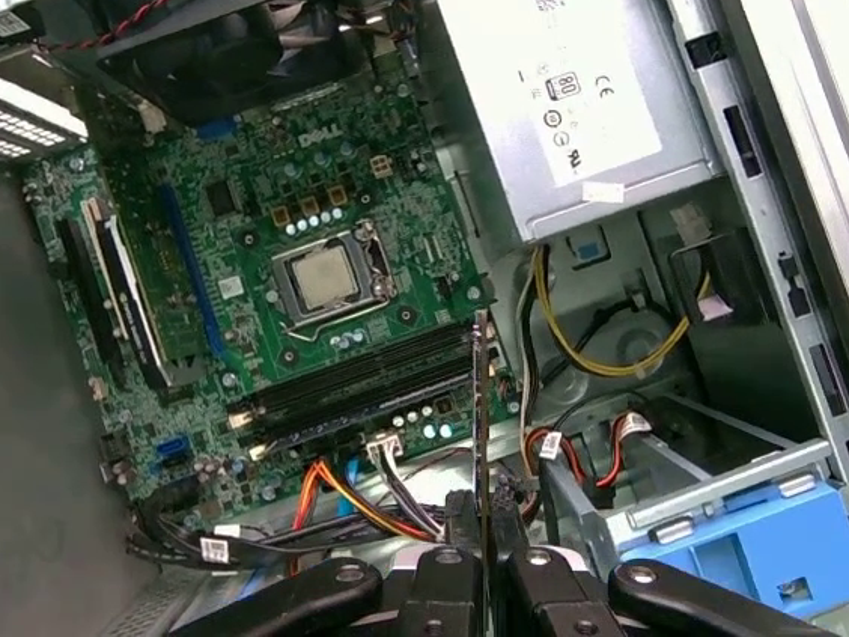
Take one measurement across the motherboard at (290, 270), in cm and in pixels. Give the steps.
Physical size ≈ 24.3 cm
Endpoints: (74, 331), (461, 222)
Size in pixels = √((461 - 74)² + (331 - 222)²) = 402 px
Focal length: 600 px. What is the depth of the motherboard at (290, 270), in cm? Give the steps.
Depth = focal length × physical size / size in pixels = 600 × 24.3 / 402 = 36.3 cm
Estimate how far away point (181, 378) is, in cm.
30.6
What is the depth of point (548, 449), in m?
0.292
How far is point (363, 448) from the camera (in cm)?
34.4
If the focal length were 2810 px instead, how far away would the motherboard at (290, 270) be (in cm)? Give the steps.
Depth = focal length × physical size / size in pixels = 2810 × 24.3 / 402 = 169.9 cm
